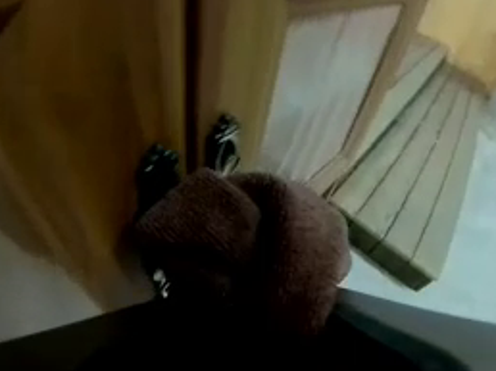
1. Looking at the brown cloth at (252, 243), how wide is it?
0.043 meters
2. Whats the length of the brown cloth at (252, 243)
0.063 meters.
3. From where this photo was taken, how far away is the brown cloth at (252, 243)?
The brown cloth at (252, 243) sits about 0.085 meters away.
